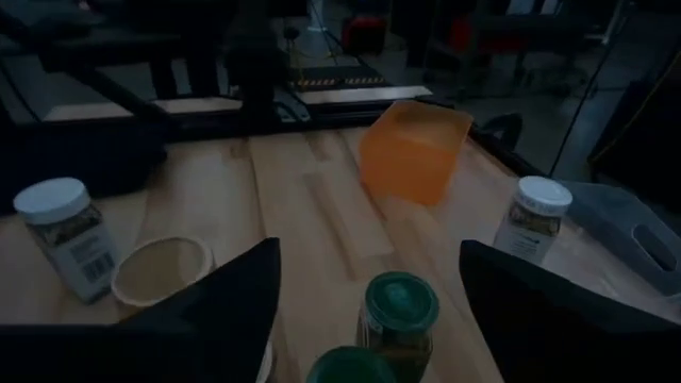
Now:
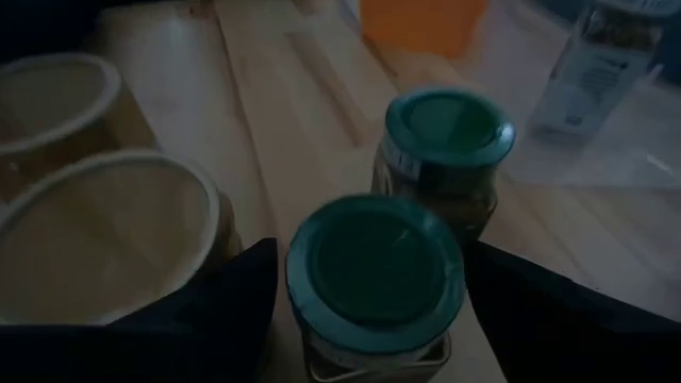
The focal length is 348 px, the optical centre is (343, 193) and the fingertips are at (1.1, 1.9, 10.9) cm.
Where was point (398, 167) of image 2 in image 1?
[371, 325]
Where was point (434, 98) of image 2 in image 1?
[394, 282]
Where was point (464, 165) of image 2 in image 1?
[408, 330]
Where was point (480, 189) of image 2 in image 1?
[422, 341]
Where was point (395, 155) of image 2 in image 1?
[369, 318]
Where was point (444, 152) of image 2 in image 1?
[396, 321]
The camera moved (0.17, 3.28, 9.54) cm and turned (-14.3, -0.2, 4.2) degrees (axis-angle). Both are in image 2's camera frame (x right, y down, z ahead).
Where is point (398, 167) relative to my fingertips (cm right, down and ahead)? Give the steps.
In image 1: (371, 325)
Lens distortion: small
With the camera's turn undone = (371, 325) rotated by (14.3, 0.2, -4.2) degrees = (377, 230)
Parallax in y = 230 - 167 = 63 px
Pixels from centre = 230 - 193 = 37 px
Depth = (focal length * move down - pixels from centre * move ahead) / parallax = (348 * 3.28 - 37 * 9.54) / 63 = (1141.44 - 352.98) / 63 = 788.46 / 63 = 12.5 cm
Right of the camera = (x - centre x) * depth / focal length = (398 - 343) * 12.5 / 348 = 2.0 cm
Down from the camera = (y - centre y) * depth / focal length = (167 - 193) * 12.5 / 348 = -0.9 cm
From the fingertips = (right, down, depth) - fingertips = (2.0, -0.9, 12.5) - (1.1, 1.9, 10.9) = (0.9, -2.8, 1.6) cm
Between the fingers? no
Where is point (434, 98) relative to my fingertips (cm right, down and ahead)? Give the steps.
In image 1: (394, 282)
Lens distortion: small
With the camera's turn undone = (394, 282) rotated by (14.3, 0.2, -4.2) degrees = (397, 190)
Parallax in y = 190 - 98 = 92 px
Pixels from centre = 190 - 193 = -3 px
Depth = (focal length * move down - pixels from centre * move ahead) / parallax = (348 * 3.28 - (-3) * 9.54) / 92 = (1141.44 - (-28.62)) / 92 = 1170.06 / 92 = 12.7 cm
Right of the camera = (x - centre x) * depth / focal length = (434 - 343) * 12.7 / 348 = 3.3 cm
Down from the camera = (y - centre y) * depth / focal length = (98 - 193) * 12.7 / 348 = -3.5 cm
From the fingertips = (right, down, depth) - fingertips = (3.3, -3.5, 12.7) - (1.1, 1.9, 10.9) = (2.2, -5.4, 1.8) cm
Between the fingers? no
